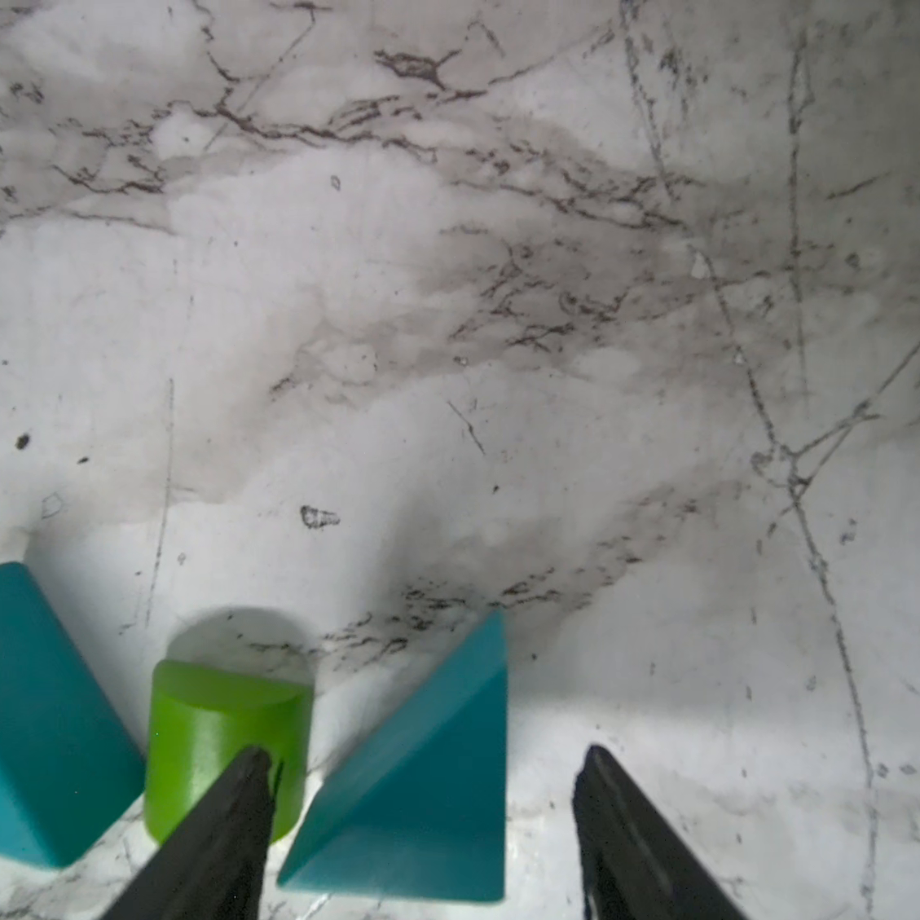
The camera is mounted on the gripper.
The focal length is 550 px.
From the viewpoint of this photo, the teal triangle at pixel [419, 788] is 0.09 m away.
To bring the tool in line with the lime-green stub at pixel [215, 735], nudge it left.
